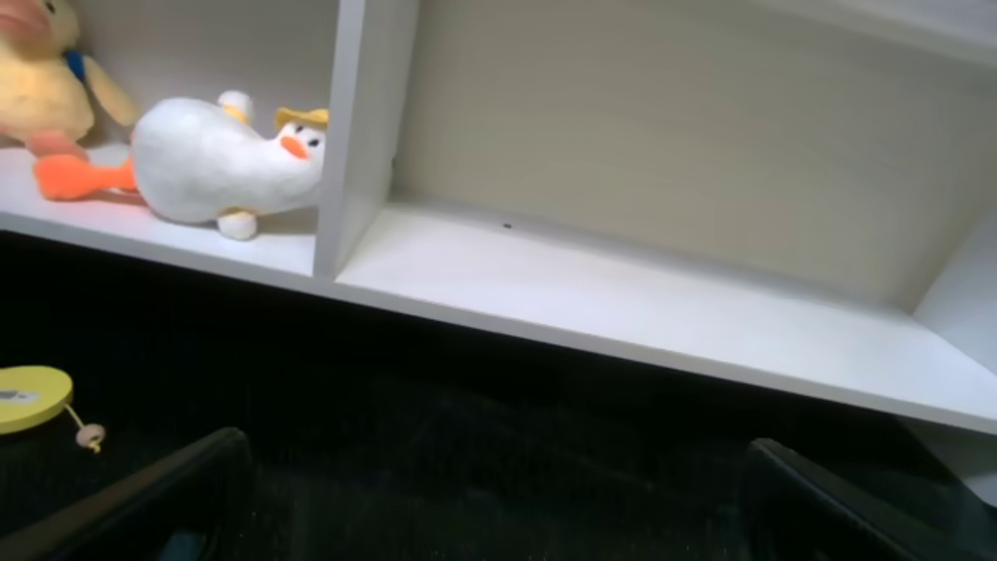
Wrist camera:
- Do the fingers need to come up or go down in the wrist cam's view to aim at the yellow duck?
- Up.
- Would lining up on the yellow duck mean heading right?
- No.
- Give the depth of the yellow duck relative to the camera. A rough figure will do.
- 36 cm.
